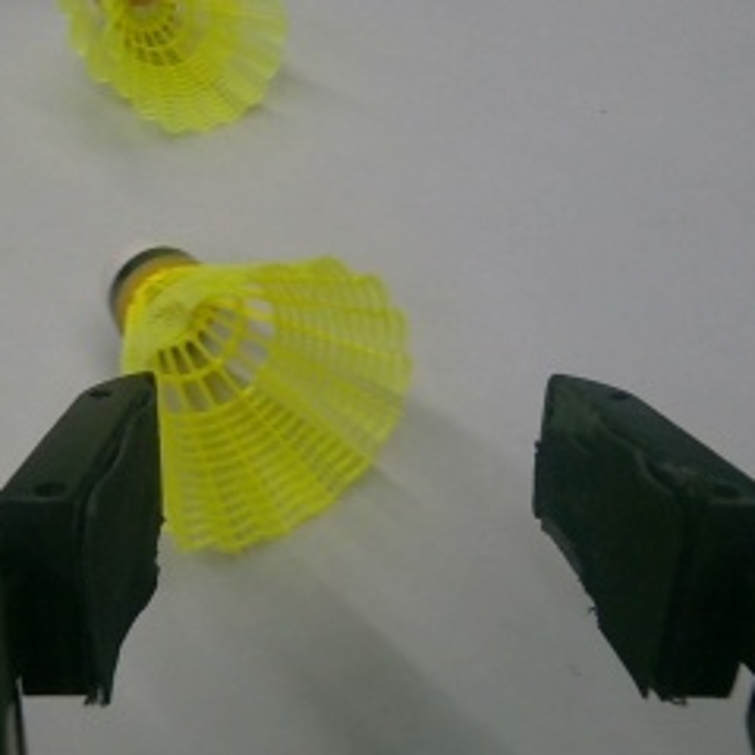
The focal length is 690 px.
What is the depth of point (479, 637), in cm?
13.7
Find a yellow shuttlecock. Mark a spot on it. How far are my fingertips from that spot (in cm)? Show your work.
Where the fingertips would meet: pixel (345, 417), depth ≈ 11.2 cm
Yellow shuttlecock: pixel (187, 55), depth ≈ 25.7 cm
Forward = object depth - fingertip depth = 25.7 - 11.2 = 14.5 cm
Right of the fingertips ≈ -4.8 cm
Down from the fingertips ≈ -12.8 cm
Total distance = √(forward² + right² + down²) = √(14.5² + (-4.8)² + (-12.8)²) = 19.9 cm
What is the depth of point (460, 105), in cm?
25.2
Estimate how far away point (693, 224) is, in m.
0.211
